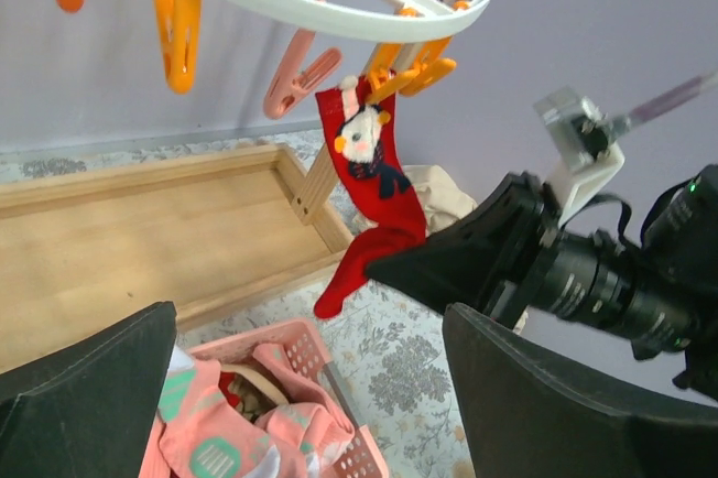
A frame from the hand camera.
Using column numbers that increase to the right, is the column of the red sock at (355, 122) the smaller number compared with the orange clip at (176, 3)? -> No
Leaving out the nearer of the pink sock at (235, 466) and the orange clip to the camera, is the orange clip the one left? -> No
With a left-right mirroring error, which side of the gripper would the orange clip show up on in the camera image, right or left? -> Right
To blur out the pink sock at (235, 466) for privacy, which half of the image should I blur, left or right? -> Left
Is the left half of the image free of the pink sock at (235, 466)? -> No
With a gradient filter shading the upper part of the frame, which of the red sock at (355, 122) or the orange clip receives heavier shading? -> The orange clip
